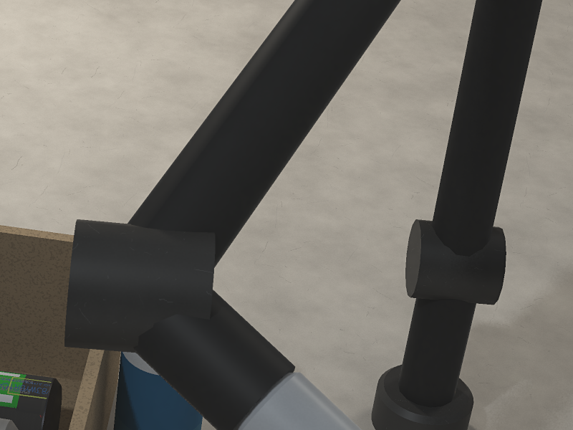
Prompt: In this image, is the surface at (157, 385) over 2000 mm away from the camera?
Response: no

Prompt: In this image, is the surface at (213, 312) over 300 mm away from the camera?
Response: yes

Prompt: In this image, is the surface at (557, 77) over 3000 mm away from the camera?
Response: no

